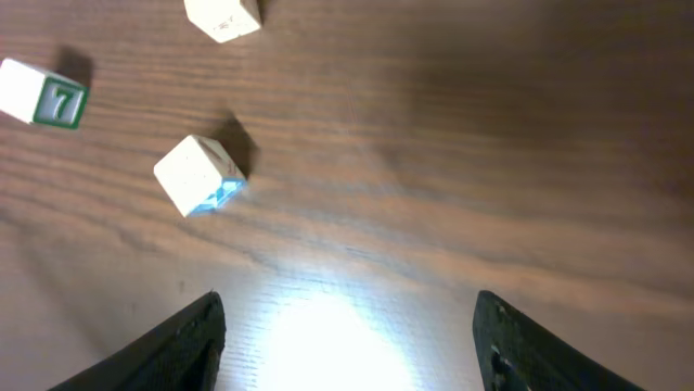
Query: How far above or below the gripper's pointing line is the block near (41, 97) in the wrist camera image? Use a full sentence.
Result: According to the wrist camera, the block near (41, 97) sits relative to the claw's center line at 0.038 metres up.
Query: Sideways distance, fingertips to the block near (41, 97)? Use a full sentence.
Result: To line the gripper up with the block near (41, 97), it needs to move 0.178 metres to the left.
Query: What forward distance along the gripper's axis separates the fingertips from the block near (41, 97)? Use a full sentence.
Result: Only counting the approach direction, the block near (41, 97) is forward of the fingertip plane by 0.137 metres.
